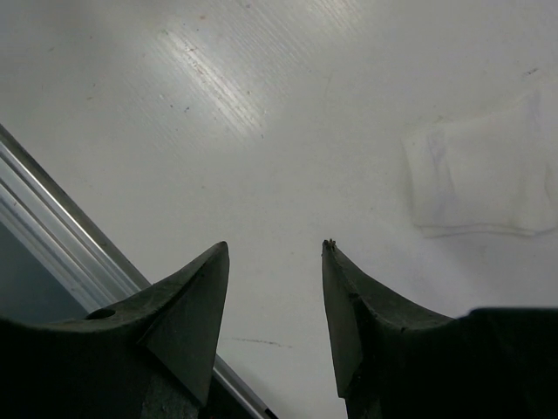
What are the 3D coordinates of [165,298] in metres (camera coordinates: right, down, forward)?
(-0.031, 0.023, 0.087)

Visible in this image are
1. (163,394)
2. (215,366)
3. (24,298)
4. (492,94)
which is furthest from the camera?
(24,298)

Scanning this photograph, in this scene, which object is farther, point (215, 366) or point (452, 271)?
point (215, 366)

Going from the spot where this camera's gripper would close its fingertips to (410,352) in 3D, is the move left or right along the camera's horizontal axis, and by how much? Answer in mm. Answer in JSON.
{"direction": "right", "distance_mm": 23}

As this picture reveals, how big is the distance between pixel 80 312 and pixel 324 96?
1.307 ft

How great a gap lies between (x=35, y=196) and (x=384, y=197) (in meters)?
0.391

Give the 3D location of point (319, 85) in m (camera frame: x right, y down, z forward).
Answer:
(0.028, -0.101, 0.283)

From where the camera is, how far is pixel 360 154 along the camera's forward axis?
291 mm

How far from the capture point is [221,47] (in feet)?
0.967

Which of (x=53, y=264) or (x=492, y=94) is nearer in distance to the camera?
(x=492, y=94)

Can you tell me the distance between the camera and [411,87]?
266 mm

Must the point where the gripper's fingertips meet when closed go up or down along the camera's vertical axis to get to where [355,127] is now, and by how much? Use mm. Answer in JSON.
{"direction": "up", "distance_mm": 85}

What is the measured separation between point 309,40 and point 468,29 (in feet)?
0.383

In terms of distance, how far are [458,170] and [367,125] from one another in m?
0.081

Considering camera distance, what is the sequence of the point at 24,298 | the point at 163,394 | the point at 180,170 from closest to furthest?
the point at 163,394 < the point at 180,170 < the point at 24,298

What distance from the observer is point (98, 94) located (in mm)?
338

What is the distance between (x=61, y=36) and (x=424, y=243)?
1.294 ft

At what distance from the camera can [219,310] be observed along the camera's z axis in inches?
5.12

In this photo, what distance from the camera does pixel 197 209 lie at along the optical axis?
34.8 cm

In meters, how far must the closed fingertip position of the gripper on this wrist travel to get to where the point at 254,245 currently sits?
0.197

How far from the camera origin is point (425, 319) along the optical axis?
6.9cm

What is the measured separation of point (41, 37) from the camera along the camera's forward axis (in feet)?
1.101

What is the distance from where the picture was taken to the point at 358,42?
10.49 inches

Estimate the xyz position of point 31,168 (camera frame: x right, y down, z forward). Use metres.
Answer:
(-0.293, -0.045, 0.390)

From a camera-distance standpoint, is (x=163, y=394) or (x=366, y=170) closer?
(x=163, y=394)

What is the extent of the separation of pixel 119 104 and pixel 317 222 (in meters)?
0.226

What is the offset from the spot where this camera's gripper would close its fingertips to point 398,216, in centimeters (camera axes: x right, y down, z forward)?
(10.3, -1.1, 14.9)
